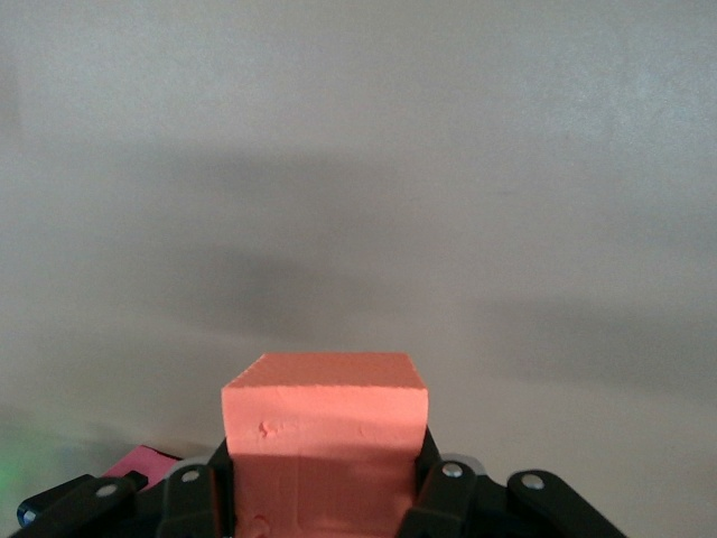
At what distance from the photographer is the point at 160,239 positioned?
383 mm

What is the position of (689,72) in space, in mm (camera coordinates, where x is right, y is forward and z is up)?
(210, 274, 127)

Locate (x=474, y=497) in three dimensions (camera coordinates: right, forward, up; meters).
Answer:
(0.027, 0.103, -0.054)

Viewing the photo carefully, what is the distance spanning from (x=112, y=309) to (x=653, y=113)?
1.560ft

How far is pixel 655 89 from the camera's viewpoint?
11.04 inches

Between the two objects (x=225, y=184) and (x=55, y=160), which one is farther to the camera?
(x=55, y=160)

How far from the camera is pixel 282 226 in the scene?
35.7cm

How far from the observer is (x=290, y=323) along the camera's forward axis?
383 millimetres

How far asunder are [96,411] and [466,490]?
482 mm

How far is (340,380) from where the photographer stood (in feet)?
0.42

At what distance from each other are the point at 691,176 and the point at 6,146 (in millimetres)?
551

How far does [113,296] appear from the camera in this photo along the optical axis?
1.348ft

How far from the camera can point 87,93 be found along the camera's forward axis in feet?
1.16

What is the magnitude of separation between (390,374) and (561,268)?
9.37 inches

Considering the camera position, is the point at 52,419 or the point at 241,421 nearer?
the point at 241,421

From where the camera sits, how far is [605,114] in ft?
0.95

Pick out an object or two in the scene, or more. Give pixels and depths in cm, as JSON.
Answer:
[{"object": "orange block", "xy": [325, 448], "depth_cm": 12.2}]

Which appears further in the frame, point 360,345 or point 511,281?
point 360,345
